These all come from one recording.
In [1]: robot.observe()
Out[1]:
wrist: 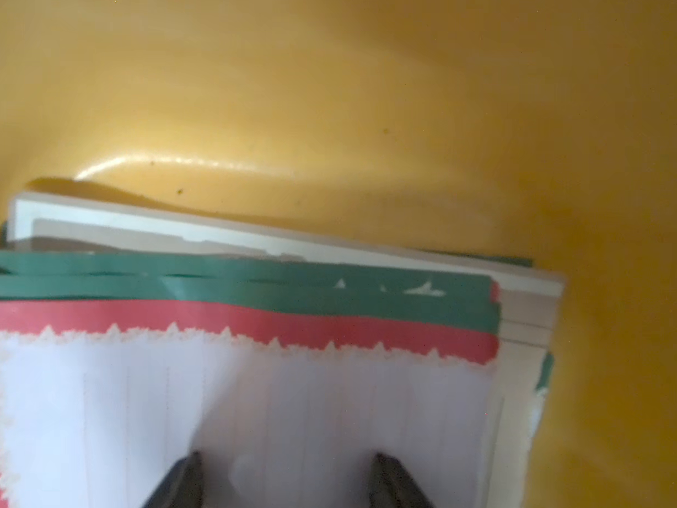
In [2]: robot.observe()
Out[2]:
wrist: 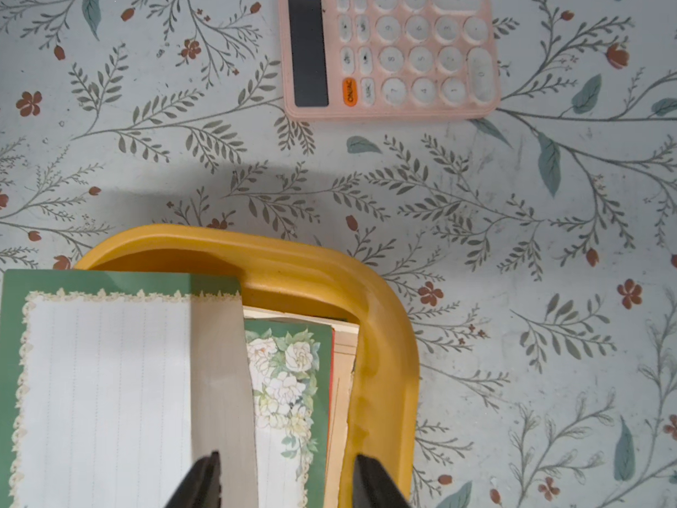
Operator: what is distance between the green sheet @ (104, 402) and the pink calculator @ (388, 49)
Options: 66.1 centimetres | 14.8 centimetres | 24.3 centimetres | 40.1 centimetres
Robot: 24.3 centimetres
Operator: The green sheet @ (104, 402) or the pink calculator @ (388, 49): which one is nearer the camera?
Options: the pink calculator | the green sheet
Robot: the green sheet
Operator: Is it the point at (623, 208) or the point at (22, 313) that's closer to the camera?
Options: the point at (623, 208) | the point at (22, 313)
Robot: the point at (22, 313)
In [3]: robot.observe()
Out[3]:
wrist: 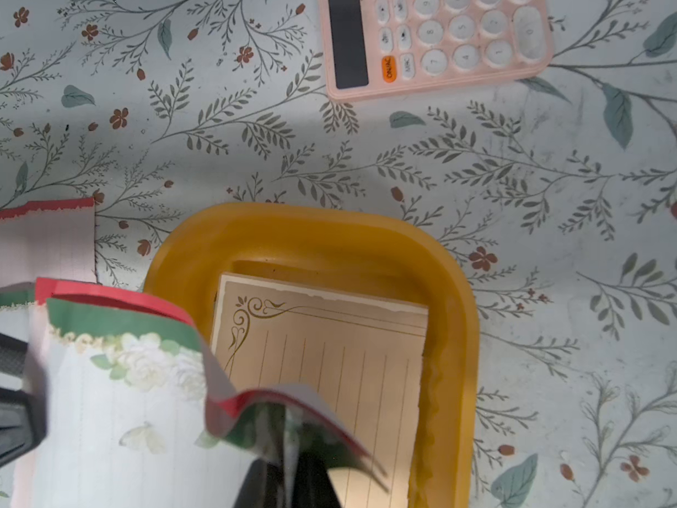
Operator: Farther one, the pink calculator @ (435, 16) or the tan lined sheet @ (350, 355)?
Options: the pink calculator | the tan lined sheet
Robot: the pink calculator
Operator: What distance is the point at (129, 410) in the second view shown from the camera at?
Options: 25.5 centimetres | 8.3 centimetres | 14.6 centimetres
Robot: 14.6 centimetres
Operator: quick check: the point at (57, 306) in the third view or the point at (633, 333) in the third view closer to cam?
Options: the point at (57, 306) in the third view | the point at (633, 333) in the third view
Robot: the point at (57, 306) in the third view
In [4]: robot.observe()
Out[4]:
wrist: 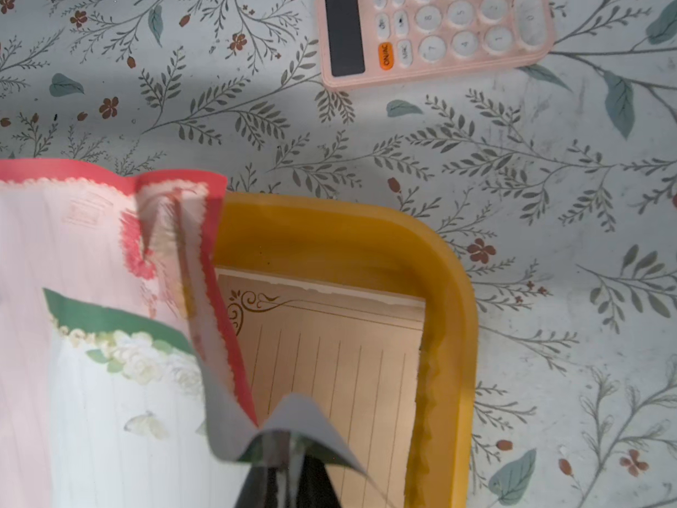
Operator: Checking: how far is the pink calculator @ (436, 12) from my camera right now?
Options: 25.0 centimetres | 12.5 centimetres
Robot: 25.0 centimetres
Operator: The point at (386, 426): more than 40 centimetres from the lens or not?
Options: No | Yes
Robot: No
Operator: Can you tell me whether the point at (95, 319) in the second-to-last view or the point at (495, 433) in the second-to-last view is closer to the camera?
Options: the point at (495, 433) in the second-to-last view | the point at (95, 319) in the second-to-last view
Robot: the point at (95, 319) in the second-to-last view
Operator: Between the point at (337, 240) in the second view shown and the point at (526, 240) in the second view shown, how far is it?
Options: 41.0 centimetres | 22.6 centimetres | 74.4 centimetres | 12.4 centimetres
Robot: 12.4 centimetres
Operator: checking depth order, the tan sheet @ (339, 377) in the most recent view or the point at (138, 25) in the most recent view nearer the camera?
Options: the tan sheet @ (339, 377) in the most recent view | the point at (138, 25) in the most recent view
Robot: the tan sheet @ (339, 377) in the most recent view
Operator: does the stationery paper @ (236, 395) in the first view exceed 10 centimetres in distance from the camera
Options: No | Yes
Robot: No
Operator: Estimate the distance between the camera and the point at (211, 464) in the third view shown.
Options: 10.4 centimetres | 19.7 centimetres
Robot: 10.4 centimetres
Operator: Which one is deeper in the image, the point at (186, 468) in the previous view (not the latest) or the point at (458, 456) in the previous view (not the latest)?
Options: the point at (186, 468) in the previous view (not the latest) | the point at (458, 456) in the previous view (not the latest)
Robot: the point at (458, 456) in the previous view (not the latest)
